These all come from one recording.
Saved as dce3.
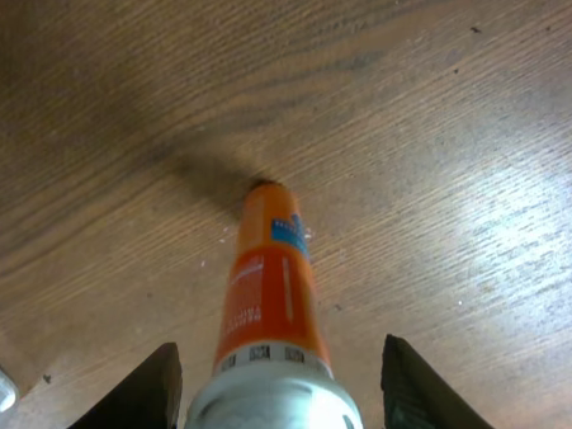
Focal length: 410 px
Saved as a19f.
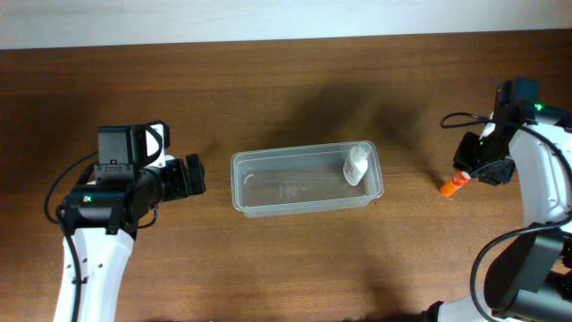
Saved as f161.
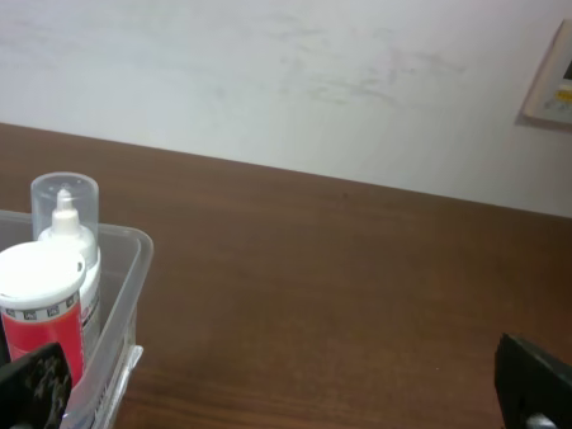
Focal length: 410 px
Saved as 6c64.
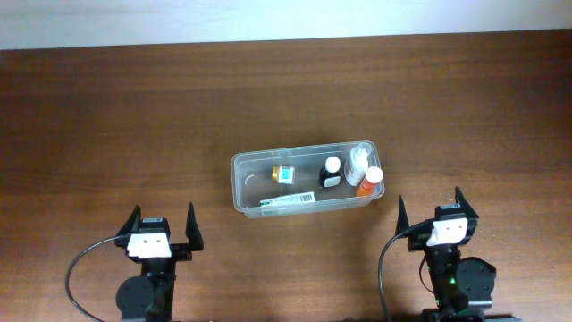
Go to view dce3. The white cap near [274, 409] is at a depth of 70 millimeters.
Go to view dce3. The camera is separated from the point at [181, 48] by 178 millimeters.
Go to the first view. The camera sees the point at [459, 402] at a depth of 67 millimeters.
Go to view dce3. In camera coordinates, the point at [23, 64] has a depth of 177 millimeters.
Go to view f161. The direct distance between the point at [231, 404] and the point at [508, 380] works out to 223 millimeters.
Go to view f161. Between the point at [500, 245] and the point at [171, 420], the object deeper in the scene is the point at [500, 245].
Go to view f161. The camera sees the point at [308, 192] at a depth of 571 millimeters.
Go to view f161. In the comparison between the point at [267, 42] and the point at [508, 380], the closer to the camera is the point at [508, 380].
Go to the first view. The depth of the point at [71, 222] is 202 millimeters.
